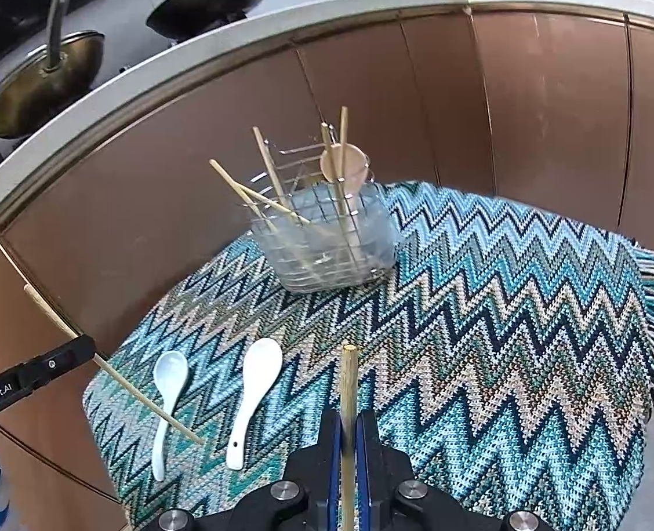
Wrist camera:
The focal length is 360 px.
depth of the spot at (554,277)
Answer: 31.8 centimeters.
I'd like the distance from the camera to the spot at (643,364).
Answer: 20.6 centimeters.
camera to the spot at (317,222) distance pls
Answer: 35.6 centimeters.
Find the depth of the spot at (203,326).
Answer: 44.1 centimeters.
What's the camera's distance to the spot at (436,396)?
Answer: 26.4 centimeters.
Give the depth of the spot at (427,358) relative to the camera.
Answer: 29.7 centimeters.
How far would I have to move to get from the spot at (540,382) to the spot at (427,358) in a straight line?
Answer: 10.2 centimeters.
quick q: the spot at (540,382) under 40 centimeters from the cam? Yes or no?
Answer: Yes.
